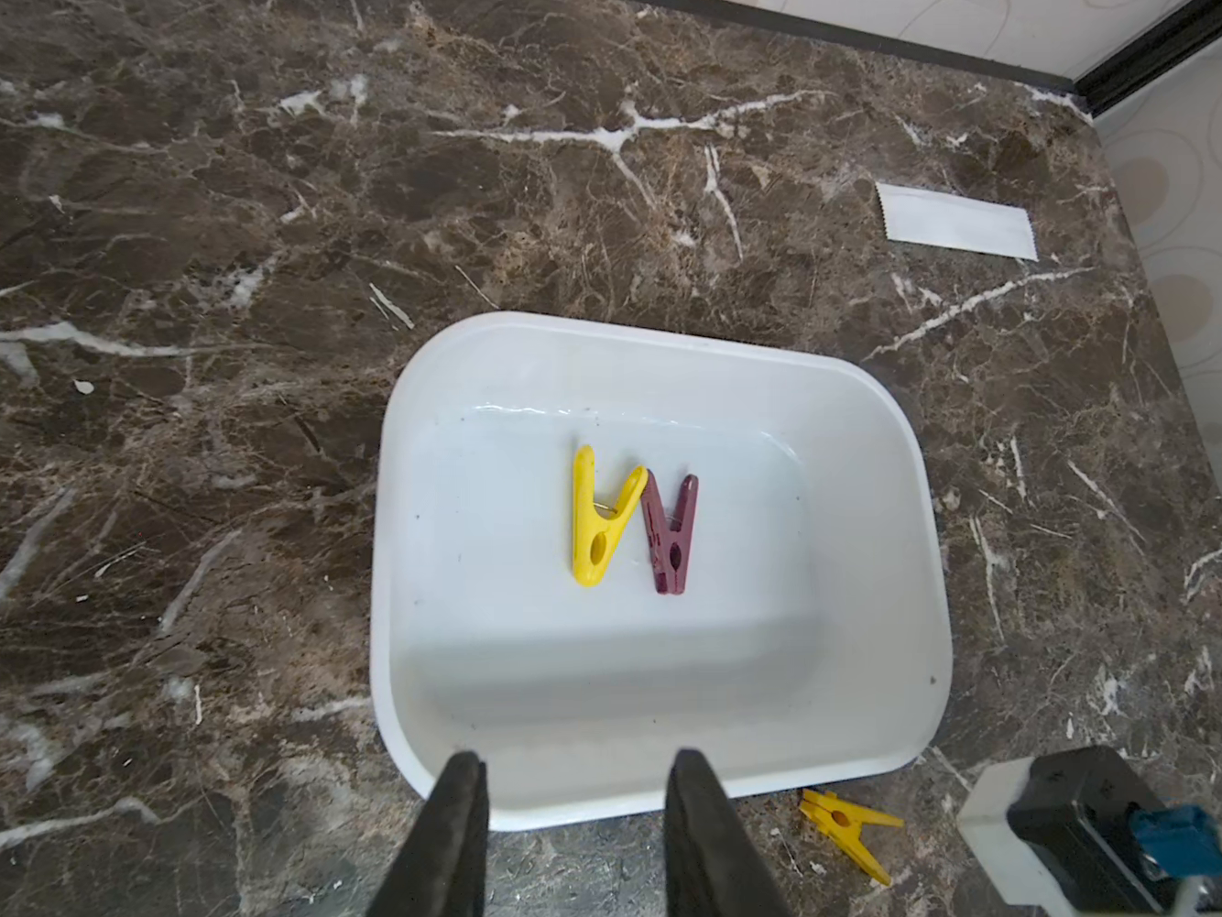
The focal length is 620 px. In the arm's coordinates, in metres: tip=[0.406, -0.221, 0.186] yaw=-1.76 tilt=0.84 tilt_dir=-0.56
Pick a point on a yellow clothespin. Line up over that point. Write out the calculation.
Yellow clothespin: at (841, 820)
Spot straight below the gripper: (420, 701)
Gap right in the picture ≈ 0.203 m
Gap up in the picture ≈ -0.058 m
Picture right, in the arm's axes = (cos(yaw), sin(yaw)) = (cos(-1.76), sin(-1.76)) = (-0.188, -0.982)
Picture up, in the arm's axes = (-sin(yaw), cos(yaw)) = (0.982, -0.188)
Move = gap right × picture right + gap up × picture up = 0.203 × (-0.188, -0.982) + (-0.058) × (0.982, -0.188) = (-0.095, -0.188) m
New position = tip + move = (0.406, -0.221) + (-0.095, -0.188) = (0.311, -0.409) m
Length of the move = √((-0.095)² + (-0.188)²) = 0.211 m
Already lined up (within 0.02 m)? 0.211 ≥ 0.02, so no
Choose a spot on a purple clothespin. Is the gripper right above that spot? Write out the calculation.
Purple clothespin: at (670, 538)
Spot straight below the gripper: (420, 701)
Gap right in the picture ≈ 0.109 m
Gap up in the picture ≈ 0.064 m
Picture right, in the arm's axes = (cos(yaw), sin(yaw)) = (cos(-1.76), sin(-1.76)) = (-0.188, -0.982)
Picture up, in the arm's axes = (-sin(yaw), cos(yaw)) = (0.982, -0.188)
Move = gap right × picture right + gap up × picture up = 0.109 × (-0.188, -0.982) + 0.064 × (0.982, -0.188) = (0.042, -0.119) m
New position = tip + move = (0.406, -0.221) + (0.042, -0.119) = (0.448, -0.340) m
Length of the move = √(0.042² + (-0.119)²) = 0.126 m
Lined up (within 0.02 m)? 0.126 ≥ 0.02, so no
